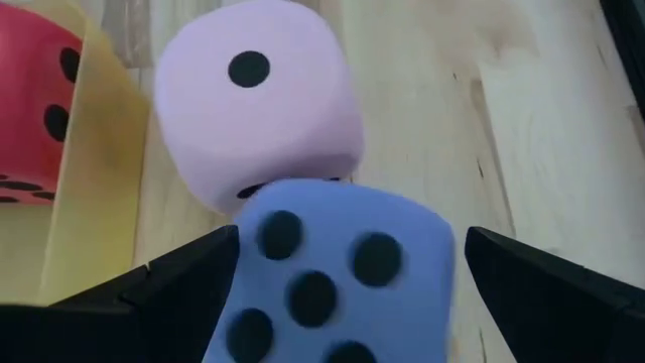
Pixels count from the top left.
1. Which side of the frame, left or right, is free of the red die located at (38, 45)?
Right.
2. Picture a shutter sliding up over the image from the bottom. Which gets covered first: the red die located at (38, 45) or the pink die located at (258, 112)?
The pink die.
3. Going from the top of the image toward the bottom, which do you get to later: the pink die located at (258, 112) or the red die located at (38, 45)?
The pink die.
4. Taking leftward in the camera view as positive, is the sideways position of the red die located at (38, 45) minus that of the gripper negative or positive?
Positive.
